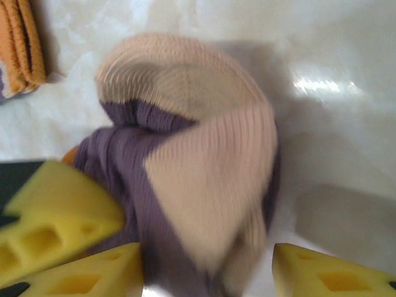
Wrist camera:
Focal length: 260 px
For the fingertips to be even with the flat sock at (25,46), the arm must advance 10.1 cm.
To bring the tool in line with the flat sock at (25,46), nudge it left.
